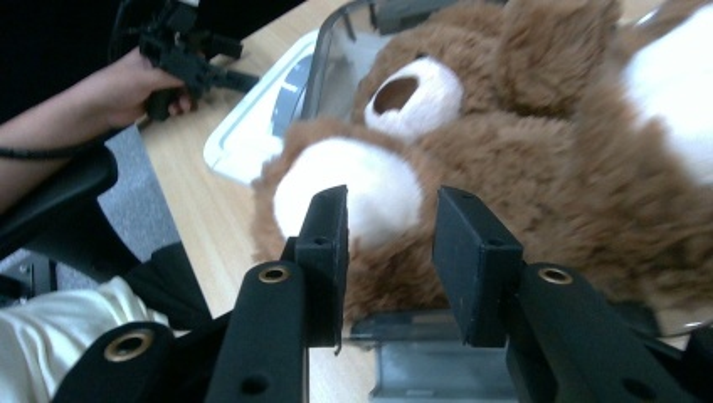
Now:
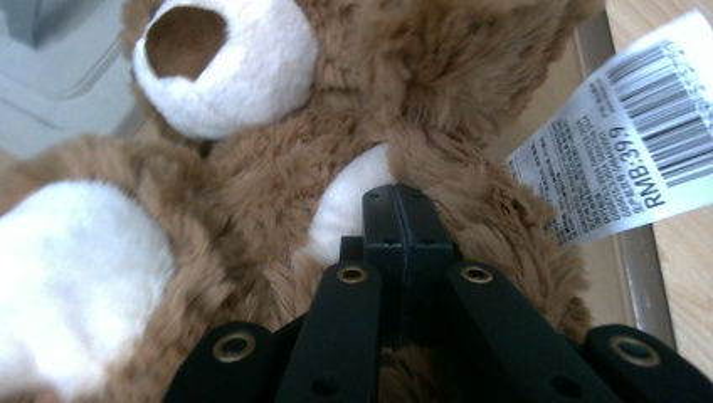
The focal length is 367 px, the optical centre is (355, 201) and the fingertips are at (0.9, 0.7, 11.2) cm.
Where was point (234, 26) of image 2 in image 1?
[422, 79]
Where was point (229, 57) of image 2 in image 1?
[419, 93]
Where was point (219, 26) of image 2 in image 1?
[417, 79]
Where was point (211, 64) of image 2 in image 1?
[413, 97]
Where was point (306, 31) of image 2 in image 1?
[457, 80]
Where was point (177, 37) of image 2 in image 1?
[392, 91]
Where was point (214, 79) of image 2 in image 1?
[411, 105]
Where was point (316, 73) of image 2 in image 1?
[463, 102]
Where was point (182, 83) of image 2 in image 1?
[393, 112]
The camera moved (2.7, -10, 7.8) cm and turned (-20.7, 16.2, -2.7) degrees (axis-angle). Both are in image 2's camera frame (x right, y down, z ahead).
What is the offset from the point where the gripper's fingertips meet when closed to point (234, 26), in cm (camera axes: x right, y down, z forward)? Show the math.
In image 1: (422, 79)
Lens distortion: small
Corrected for the turn = (422, 79) rotated by (20.7, -16.2, 2.7) degrees = (330, -92)
Shift in y = -92 - 26 = -118 px
Pixels from centre = -92 - 201 = -293 px
Depth = (focal length * move down - pixels from centre * move ahead) / shift = (367 * (-10) - (-293) * 7.8) / (-118) = (-3670 - (-2285.4)) / (-118) = -1384.6 / (-118) = 11.7 cm
Right of the camera = (x - centre x) * depth / focal length = (234 - 355) * 11.7 / 367 = -3.9 cm
Down from the camera = (y - centre y) * depth / focal length = (26 - 201) * 11.7 / 367 = -5.6 cm
From the fingertips = (right, down, depth) - fingertips = (-3.9, -5.6, 11.7) - (0.9, 0.7, 11.2) = (-4.8, -6.3, 0.5) cm
Would closing now pinch that exact spot? no
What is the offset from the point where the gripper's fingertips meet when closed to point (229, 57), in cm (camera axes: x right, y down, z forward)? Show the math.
In image 1: (419, 93)
Lens distortion: small
Corrected for the turn = (419, 93) rotated by (20.7, -16.2, 2.7) degrees = (325, -73)
Shift in y = -73 - 57 = -130 px
Pixels from centre = -73 - 201 = -274 px
Depth = (focal length * move down - pixels from centre * move ahead) / shift = (367 * (-10) - (-274) * 7.8) / (-130) = (-3670 - (-2137.2)) / (-130) = -1532.8 / (-130) = 11.8 cm
Right of the camera = (x - centre x) * depth / focal length = (229 - 355) * 11.8 / 367 = -4.1 cm
Down from the camera = (y - centre y) * depth / focal length = (57 - 201) * 11.8 / 367 = -4.6 cm
From the fingertips = (right, down, depth) - fingertips = (-4.1, -4.6, 11.8) - (0.9, 0.7, 11.2) = (-5.0, -5.3, 0.6) cm
Would closing now pinch that exact spot? no
